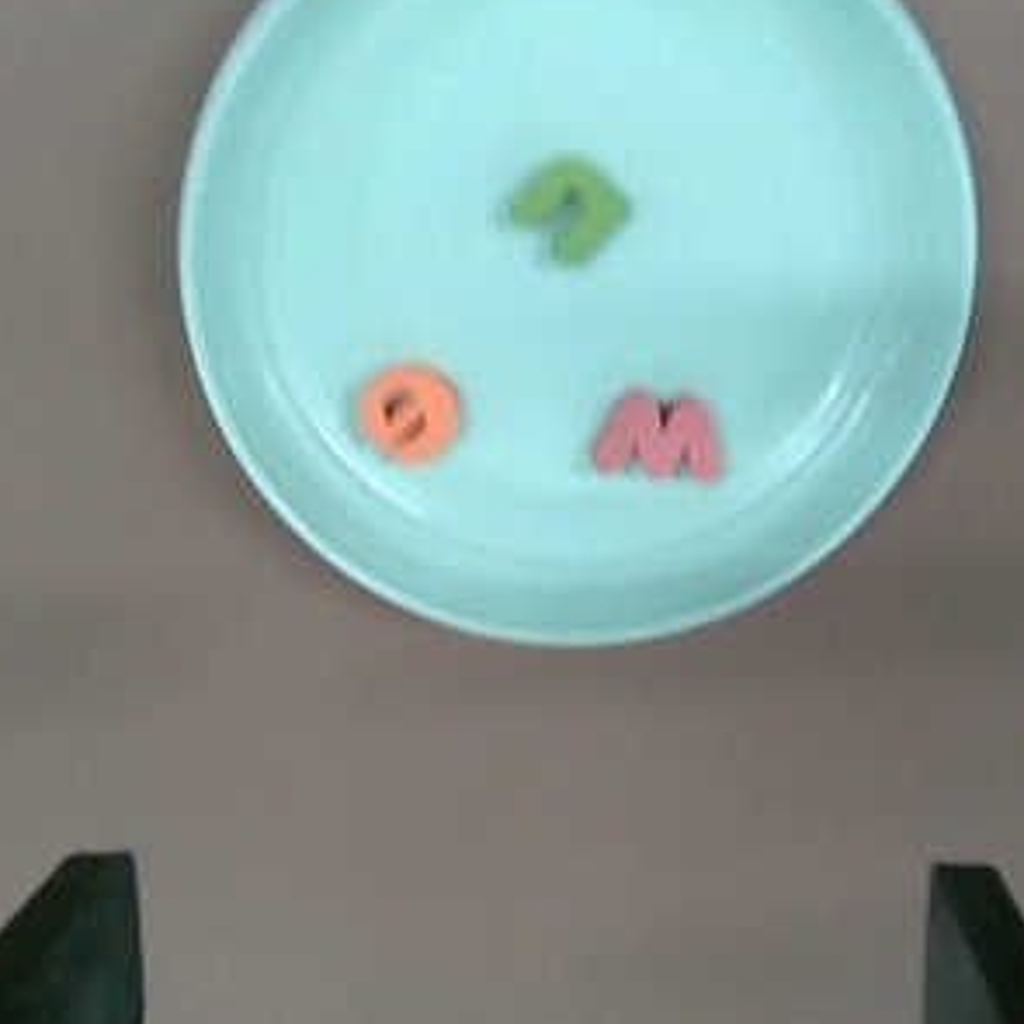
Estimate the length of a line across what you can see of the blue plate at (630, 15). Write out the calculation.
True size: about 19.7 cm
Edge pixels: (182, 244), (973, 244)
Apparent size = 973 - 182 = 791 px
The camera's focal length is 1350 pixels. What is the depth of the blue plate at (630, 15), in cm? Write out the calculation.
Depth = focal length * true size / apparent size = 1350 * 19.7 / 791 = 33.6 cm
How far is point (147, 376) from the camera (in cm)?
35.1
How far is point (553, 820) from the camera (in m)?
0.403
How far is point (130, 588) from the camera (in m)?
0.366
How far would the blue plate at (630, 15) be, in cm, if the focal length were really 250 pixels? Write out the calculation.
Depth = focal length * true size / apparent size = 250 * 19.7 / 791 = 6.2 cm
